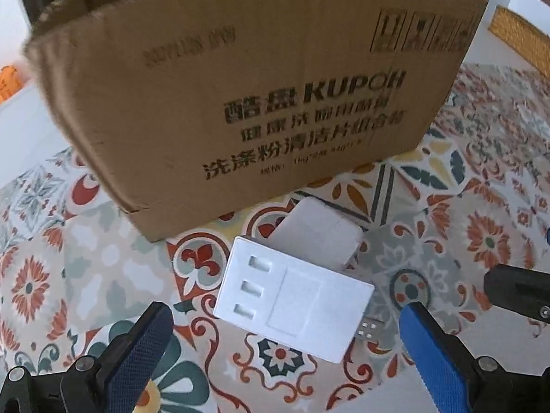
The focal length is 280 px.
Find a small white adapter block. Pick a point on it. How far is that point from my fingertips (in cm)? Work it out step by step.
Where the fingertips would meet: pixel (285, 298), depth ≈ 13.1 cm
Small white adapter block: pixel (298, 303), depth ≈ 14.1 cm
Forward = object depth - fingertip depth = 14.1 - 13.1 = 1.0 cm
Right of the fingertips ≈ 0.6 cm
Down from the fingertips ≈ 0.5 cm
Straight-line distance = √(forward² + right² + down²) = √(1.0² + 0.6² + 0.5²) = 1.3 cm
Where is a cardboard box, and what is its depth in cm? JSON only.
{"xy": [216, 78], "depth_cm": 9.7}
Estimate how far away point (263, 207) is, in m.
0.198
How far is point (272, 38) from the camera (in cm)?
9.1
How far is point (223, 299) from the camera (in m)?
0.148
